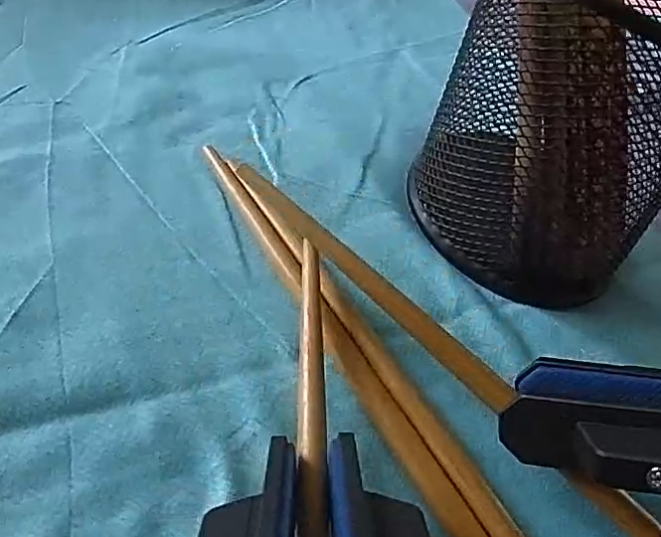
**How far is the point at column 198, row 438 from where the picture was taken? Tell me briefly.**
Depth: 5.2 inches.

**What's the distance between the teal cloth at column 104, row 212 and the point at column 22, row 168? Tell me briefly.**
About 1.4 inches, straight-line.

**How far into the scene is the point at column 631, row 50, counting from the camera? Tell me briefly.**
Roughly 4.8 inches from the viewpoint.

**How much distance lies between the point at column 417, row 353 and the point at column 198, row 438, point to point? Tell me briefly.**
Looks like 2.4 inches.

**Camera distance of the point at column 417, row 353? Tell me briefly.**
Approximately 6.3 inches.

